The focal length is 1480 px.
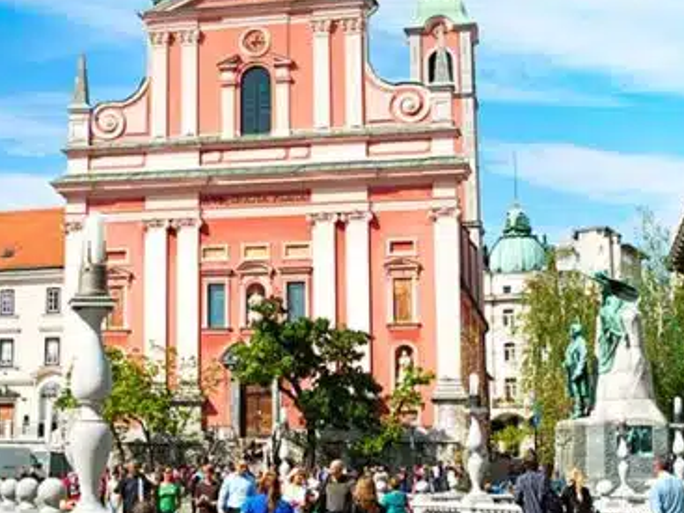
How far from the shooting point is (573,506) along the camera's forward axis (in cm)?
2020

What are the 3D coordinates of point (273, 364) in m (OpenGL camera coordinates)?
(-2.38, -3.70, -50.79)

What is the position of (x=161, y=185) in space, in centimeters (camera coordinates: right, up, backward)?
(-738, 289, -6009)

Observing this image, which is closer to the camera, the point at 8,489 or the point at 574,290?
the point at 8,489

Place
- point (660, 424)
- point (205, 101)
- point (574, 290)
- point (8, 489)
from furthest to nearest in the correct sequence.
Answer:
point (205, 101), point (574, 290), point (660, 424), point (8, 489)

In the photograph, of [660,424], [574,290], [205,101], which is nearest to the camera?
[660,424]

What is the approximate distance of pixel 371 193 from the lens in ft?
195

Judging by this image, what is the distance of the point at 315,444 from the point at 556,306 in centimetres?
953

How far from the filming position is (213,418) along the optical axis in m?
58.3

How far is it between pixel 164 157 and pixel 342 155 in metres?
7.32

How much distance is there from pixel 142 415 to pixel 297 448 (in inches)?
242

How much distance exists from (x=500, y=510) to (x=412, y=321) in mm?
33393

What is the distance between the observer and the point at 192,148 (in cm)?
6046

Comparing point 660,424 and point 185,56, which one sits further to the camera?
point 185,56

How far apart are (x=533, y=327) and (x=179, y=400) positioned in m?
14.4

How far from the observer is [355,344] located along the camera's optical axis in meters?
53.6

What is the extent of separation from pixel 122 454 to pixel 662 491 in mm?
38316

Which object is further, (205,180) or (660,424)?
(205,180)

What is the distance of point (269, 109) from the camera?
6077cm

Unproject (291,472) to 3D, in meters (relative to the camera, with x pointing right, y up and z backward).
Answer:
(-1.01, -4.29, -29.51)

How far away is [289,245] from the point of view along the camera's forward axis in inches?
2370

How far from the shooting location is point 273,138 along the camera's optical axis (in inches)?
2359

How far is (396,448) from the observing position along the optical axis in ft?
180
